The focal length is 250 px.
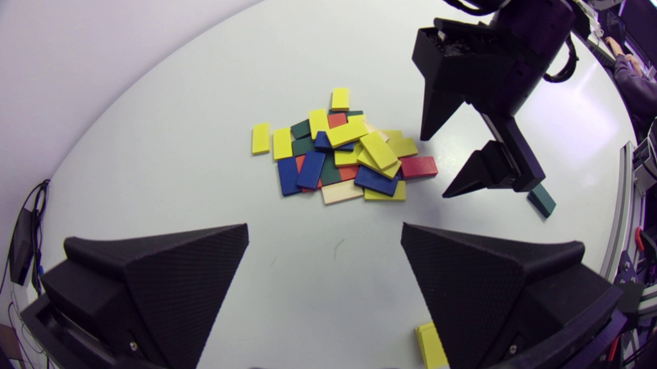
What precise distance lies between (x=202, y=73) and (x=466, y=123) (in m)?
0.435

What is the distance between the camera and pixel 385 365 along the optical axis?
179 mm

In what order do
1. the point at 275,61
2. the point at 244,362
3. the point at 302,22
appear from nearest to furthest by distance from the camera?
the point at 244,362 < the point at 275,61 < the point at 302,22

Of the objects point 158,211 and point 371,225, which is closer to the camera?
point 371,225

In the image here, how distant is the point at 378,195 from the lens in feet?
0.795

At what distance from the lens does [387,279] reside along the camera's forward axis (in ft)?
0.702

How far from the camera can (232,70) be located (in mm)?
360

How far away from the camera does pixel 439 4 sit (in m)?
0.414

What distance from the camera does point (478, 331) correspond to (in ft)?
0.175

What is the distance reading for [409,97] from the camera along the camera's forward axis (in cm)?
29.8

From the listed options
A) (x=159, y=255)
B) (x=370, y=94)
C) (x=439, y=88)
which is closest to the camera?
(x=159, y=255)

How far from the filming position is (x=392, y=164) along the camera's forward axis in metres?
0.238

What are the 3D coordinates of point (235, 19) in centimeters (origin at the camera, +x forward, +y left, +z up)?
(45.0, 21.7, 38.0)

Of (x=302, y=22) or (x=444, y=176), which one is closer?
(x=444, y=176)

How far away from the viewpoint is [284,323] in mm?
205

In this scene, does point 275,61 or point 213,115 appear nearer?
point 213,115

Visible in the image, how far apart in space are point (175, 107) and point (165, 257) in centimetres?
39.0

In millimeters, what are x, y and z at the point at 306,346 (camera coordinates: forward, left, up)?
(194, 19, -152)

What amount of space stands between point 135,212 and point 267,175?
20.9 cm

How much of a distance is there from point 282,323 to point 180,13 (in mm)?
631

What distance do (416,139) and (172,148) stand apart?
1.088ft

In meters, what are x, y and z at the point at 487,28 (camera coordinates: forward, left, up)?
(0.113, -0.107, 0.100)

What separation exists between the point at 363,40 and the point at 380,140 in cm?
22.4
